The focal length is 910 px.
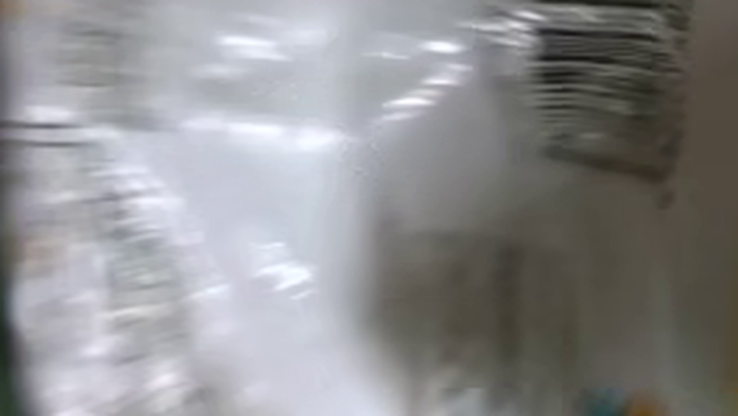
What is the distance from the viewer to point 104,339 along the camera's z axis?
0.13m

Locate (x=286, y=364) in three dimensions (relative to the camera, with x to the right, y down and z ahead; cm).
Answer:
(-0.9, 1.9, 11.5)

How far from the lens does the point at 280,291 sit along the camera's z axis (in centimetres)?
11.1

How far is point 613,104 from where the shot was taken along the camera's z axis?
82mm

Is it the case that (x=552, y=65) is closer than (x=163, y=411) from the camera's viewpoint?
Yes

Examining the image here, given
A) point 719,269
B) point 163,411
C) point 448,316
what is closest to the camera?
point 719,269

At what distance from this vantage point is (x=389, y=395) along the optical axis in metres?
0.11

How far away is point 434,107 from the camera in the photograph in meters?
0.09

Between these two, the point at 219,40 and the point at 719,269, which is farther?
the point at 219,40

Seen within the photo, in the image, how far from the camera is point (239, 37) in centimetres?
10.2

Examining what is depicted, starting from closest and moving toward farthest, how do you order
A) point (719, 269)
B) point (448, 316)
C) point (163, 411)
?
1. point (719, 269)
2. point (448, 316)
3. point (163, 411)

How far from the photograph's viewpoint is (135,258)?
12.1 cm

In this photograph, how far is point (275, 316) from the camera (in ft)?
0.37

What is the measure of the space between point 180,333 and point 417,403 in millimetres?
33

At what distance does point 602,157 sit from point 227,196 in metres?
0.05

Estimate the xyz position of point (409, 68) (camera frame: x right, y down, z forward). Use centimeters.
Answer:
(0.4, -1.4, 9.3)

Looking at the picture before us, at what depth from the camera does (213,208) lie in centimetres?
11.2

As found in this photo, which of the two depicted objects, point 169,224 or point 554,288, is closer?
point 554,288

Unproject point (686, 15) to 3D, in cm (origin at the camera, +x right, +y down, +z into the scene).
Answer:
(2.8, -1.7, 7.7)

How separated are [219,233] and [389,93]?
0.098 ft

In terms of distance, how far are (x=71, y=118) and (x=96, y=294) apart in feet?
0.08

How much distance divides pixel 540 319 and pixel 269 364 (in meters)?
0.04
